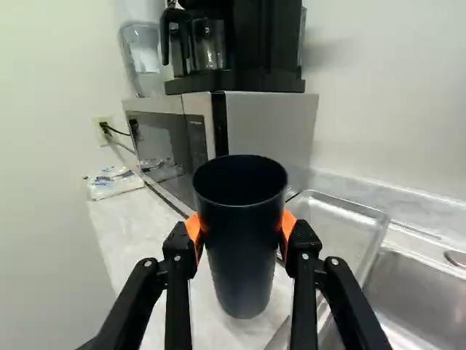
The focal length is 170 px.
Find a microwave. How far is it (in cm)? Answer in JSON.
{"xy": [180, 131], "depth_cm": 34.7}
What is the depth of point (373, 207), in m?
0.497
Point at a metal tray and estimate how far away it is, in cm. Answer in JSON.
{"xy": [350, 229], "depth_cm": 44.3}
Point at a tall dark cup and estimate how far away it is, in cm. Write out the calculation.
Position in the image: (240, 189)
Endpoints: (239, 155), (239, 318)
Size in pixels = 318 − 155 = 163 px
True size ≈ 16.8 cm
Distance = focal length × true size ÷ size in pixels = 170 × 16.8 ÷ 163 = 17.5 cm
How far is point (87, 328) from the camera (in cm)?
83.2
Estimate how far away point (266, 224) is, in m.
0.114
